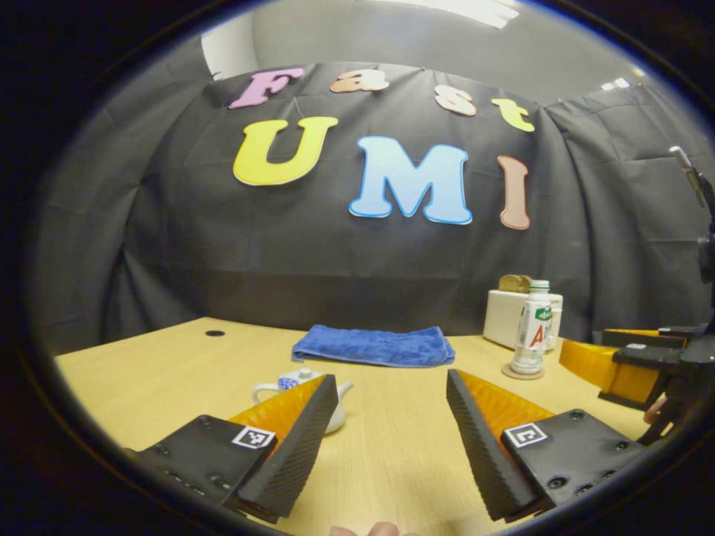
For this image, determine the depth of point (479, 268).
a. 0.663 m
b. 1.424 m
a
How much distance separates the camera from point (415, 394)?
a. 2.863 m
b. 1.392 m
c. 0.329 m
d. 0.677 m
c
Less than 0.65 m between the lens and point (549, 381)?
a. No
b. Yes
b
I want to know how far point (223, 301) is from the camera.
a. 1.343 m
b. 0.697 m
b
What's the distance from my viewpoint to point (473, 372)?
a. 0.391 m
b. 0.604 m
a
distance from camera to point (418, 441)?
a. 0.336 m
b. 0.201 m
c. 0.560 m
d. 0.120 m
b
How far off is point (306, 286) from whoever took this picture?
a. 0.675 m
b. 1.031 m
a
